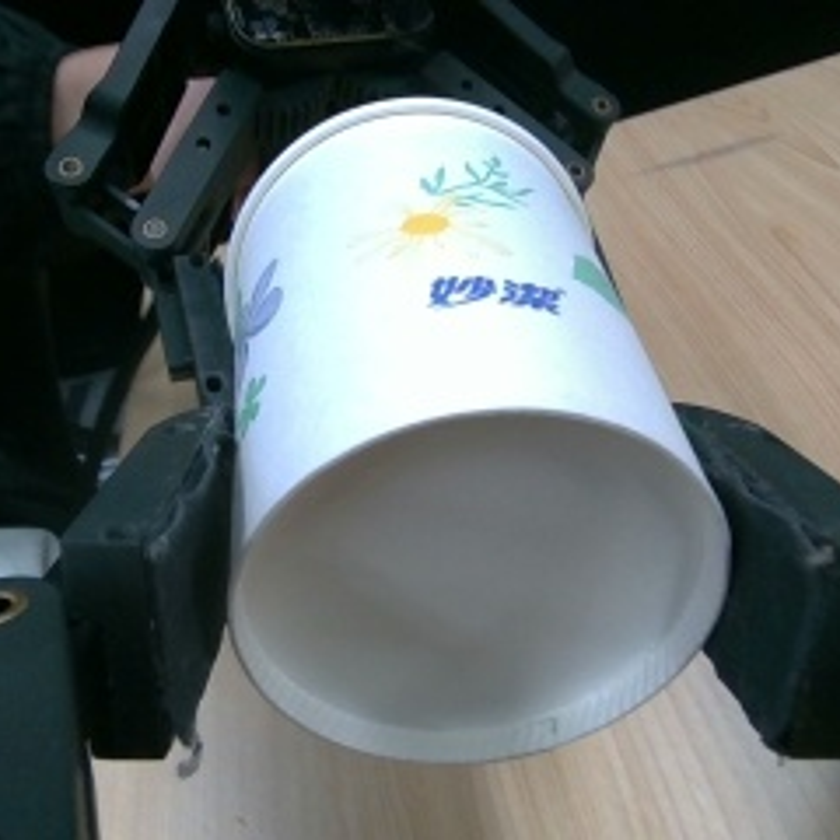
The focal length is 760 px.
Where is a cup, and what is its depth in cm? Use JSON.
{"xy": [484, 533], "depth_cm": 7.5}
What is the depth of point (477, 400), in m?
0.068
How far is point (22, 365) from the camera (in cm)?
39.0
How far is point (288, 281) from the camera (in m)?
0.091
